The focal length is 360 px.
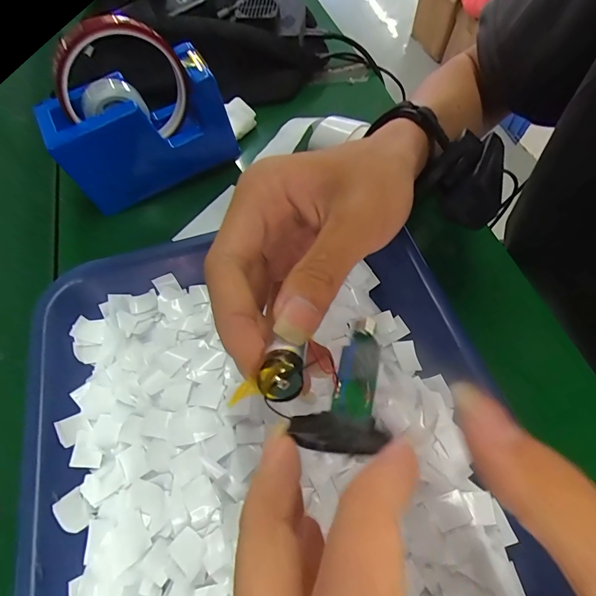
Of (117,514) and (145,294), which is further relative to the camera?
(145,294)

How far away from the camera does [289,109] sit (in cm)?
40.3

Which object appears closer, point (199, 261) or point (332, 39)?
point (199, 261)

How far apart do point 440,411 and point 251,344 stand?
0.139m

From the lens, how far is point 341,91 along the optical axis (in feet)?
1.432

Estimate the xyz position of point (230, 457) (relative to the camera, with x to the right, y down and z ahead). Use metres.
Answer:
(-0.037, 0.087, 0.195)

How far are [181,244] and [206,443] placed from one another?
0.133m

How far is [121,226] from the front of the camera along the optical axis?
36.5 cm

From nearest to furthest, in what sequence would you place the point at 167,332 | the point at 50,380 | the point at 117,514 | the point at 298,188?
the point at 298,188 → the point at 117,514 → the point at 50,380 → the point at 167,332

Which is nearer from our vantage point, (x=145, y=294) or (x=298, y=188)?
(x=298, y=188)

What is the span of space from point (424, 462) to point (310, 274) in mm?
134

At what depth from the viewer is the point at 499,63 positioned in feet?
0.867

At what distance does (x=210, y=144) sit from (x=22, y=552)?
0.962 ft

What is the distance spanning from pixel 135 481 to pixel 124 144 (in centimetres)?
23.3

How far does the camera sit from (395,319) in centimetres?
24.5

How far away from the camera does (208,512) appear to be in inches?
7.23

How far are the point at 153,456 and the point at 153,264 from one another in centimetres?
12.5

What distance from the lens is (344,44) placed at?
40.8cm

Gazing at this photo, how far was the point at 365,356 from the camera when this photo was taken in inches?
5.25

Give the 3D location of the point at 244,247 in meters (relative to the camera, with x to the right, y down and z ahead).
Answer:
(-0.021, -0.019, 0.138)

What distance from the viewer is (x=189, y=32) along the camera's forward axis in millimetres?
352

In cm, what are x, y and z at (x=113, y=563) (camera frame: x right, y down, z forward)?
(-9.0, 13.0, 17.6)

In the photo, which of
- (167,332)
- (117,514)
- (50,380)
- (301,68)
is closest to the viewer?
(117,514)
